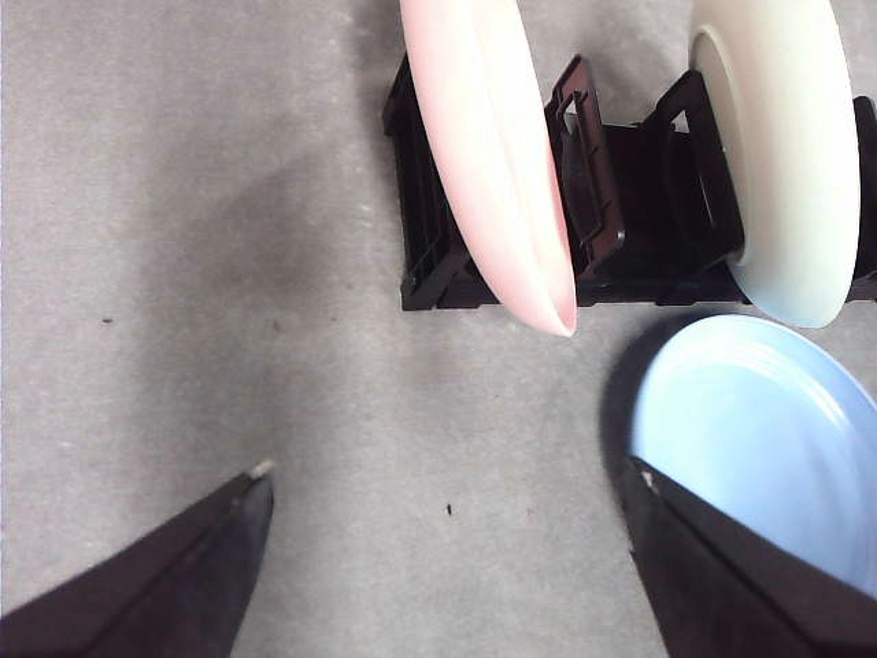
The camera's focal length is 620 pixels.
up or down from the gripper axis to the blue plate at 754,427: down
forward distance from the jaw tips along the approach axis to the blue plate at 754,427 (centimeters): 22.6
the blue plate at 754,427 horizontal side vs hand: right
